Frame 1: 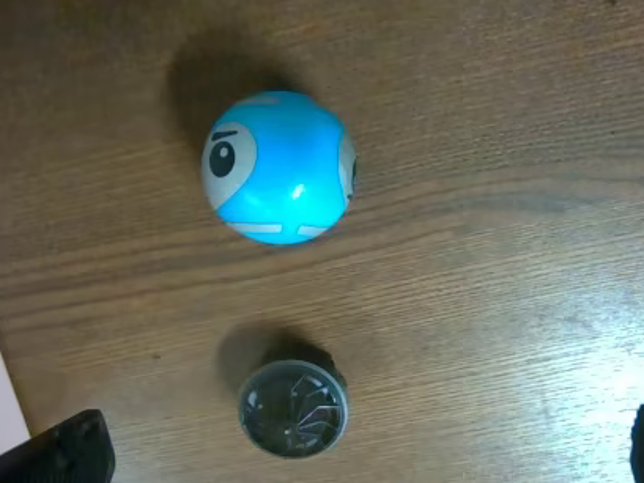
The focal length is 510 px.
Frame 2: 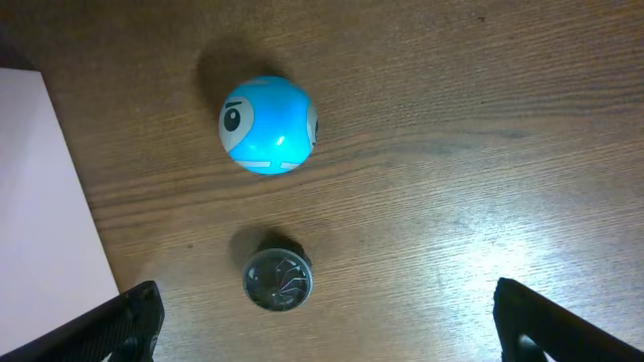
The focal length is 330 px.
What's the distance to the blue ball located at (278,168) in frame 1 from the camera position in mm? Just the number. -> 179
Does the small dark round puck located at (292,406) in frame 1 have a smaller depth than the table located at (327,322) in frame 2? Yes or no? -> Yes
